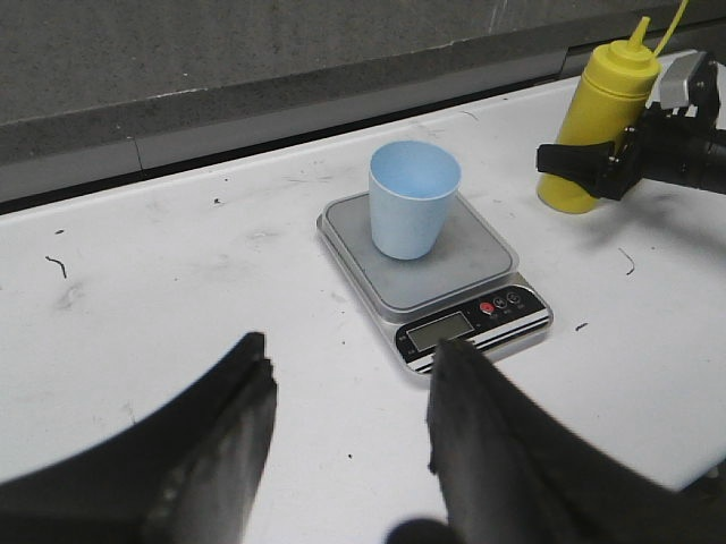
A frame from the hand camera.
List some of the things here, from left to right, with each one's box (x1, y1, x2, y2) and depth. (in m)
1. digital kitchen scale: [318, 193, 552, 374], 0.476 m
2. light blue cup: [369, 141, 461, 260], 0.484 m

